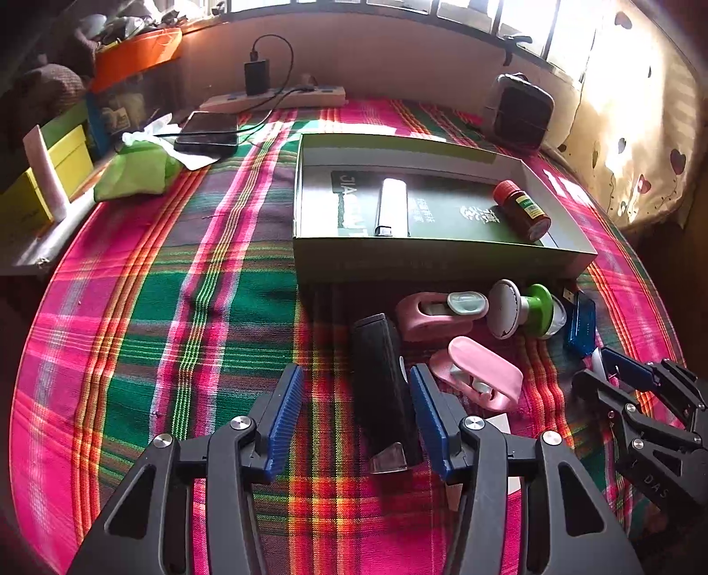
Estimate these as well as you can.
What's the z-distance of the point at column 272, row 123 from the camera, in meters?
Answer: 0.314 meters.
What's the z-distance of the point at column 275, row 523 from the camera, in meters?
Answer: 0.086 meters.
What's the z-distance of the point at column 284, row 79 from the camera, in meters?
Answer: 0.413 meters.
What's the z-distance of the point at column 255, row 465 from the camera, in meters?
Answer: 0.063 meters.
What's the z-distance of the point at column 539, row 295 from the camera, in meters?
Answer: 0.136 meters.
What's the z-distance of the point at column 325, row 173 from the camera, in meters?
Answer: 0.228 meters.
